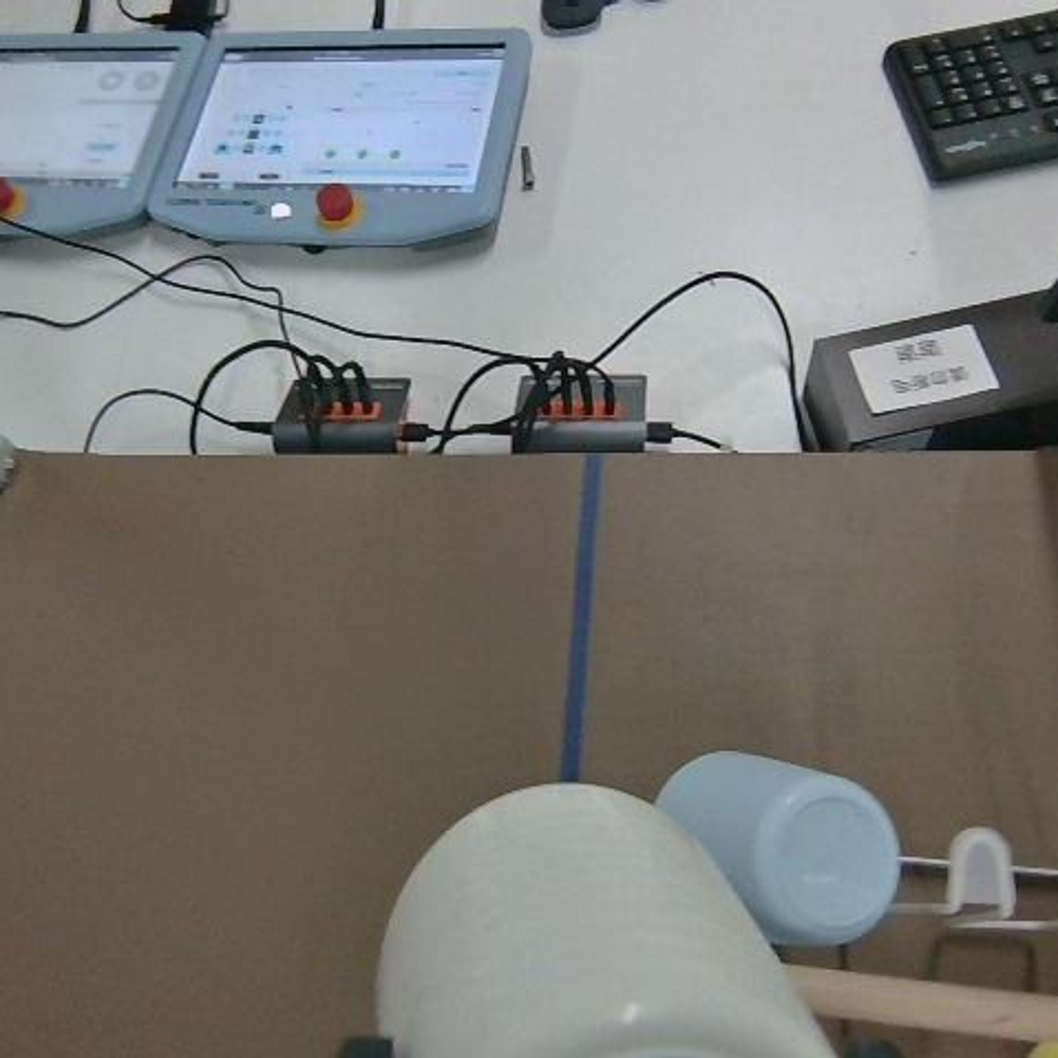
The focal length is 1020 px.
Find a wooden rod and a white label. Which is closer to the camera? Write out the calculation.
Wooden rod: at (847, 995), depth: about 32.5 cm
White label: at (939, 365), depth: about 64.9 cm
Compare the depths: 32.5 < 64.9
Closer to the camera: wooden rod
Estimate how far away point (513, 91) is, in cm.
84.7
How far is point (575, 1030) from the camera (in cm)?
13.3
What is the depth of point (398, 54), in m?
0.884
